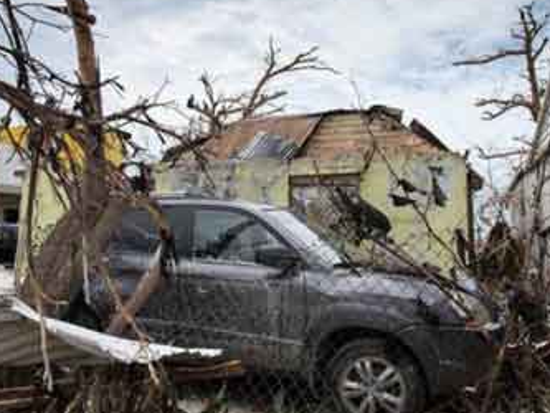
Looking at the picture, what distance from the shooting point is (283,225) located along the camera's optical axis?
470cm

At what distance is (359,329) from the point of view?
13.4 ft

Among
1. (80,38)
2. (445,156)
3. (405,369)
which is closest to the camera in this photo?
(80,38)

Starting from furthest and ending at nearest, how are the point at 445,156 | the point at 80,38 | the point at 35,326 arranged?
the point at 445,156
the point at 80,38
the point at 35,326

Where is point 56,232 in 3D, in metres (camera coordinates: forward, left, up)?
(3.41, 1.42, -0.17)

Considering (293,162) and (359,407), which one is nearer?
(359,407)

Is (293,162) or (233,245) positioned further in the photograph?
(293,162)

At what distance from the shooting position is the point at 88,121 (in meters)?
2.39

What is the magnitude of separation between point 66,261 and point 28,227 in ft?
3.18

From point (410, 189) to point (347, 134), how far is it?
1015 centimetres

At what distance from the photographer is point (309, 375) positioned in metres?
4.18

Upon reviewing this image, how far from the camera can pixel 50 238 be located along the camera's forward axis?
3443mm

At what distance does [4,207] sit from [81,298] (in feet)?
93.7

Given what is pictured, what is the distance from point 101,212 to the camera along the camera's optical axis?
3.26 metres

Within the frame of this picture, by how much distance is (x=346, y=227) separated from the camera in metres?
2.95

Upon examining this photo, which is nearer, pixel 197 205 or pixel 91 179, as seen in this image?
pixel 91 179

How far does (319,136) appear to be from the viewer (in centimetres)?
1285

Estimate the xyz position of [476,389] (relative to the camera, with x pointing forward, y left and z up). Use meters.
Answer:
(2.99, -1.13, -1.03)

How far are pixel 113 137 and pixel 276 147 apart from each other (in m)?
9.24

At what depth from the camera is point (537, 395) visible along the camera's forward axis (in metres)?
2.69

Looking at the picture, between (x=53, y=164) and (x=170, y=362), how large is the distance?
1.34 metres

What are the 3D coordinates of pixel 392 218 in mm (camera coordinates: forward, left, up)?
(9499, -2065, -231)

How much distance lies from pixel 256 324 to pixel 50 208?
8050 millimetres
